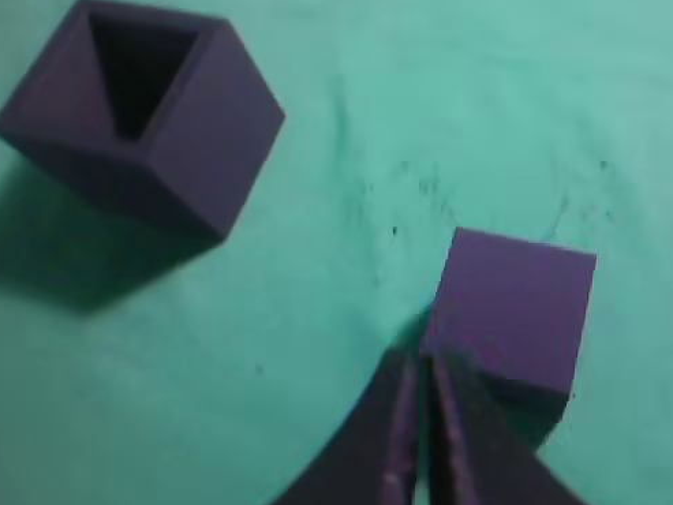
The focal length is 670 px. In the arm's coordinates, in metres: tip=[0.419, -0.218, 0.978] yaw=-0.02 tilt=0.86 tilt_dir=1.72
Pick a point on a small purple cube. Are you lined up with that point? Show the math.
Small purple cube: pixel (512, 307)
Going straight down, the gripper lands at: (489, 428)
Offset right in the picture ≈ 0.015 m
Offset up in the picture ≈ 0.036 m
Picture right, in the arm's axes = (cos(yaw), sin(yaw)) = (cos(-0.02), sin(-0.02)) = (1.000, -0.020)
Picture up, in the arm's axes = (-sin(yaw), cos(yaw)) = (0.020, 1.000)
Move = offset right × picture right + offset up × picture up = 0.015 × (1.000, -0.020) + 0.036 × (0.020, 1.000) = (0.016, 0.036) m
Goal = tip + move = (0.419, -0.218) + (0.016, 0.036) = (0.435, -0.182) m
Distance to move = √(0.016² + 0.036²) = 0.039 m
Lined up (within 0.02 m)? 0.039 ≥ 0.02, so no
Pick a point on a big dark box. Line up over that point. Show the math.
Big dark box: pixel (139, 111)
Going straight down, the gripper lands at: (489, 428)
Offset right in the picture ≈ -0.168 m
Offset up in the picture ≈ 0.160 m
Picture right, in the arm's axes = (cos(yaw), sin(yaw)) = (cos(-0.02), sin(-0.02)) = (1.000, -0.020)
Picture up, in the arm's axes = (-sin(yaw), cos(yaw)) = (0.020, 1.000)
Move = offset right × picture right + offset up × picture up = -0.168 × (1.000, -0.020) + 0.160 × (0.020, 1.000) = (-0.165, 0.163) m
Goal = tip + move = (0.419, -0.218) + (-0.165, 0.163) = (0.254, -0.055) m
Distance to move = √((-0.165)² + 0.163²) = 0.232 m
Lined up to begin with (within 0.02 m)? 0.232 ≥ 0.02, so no
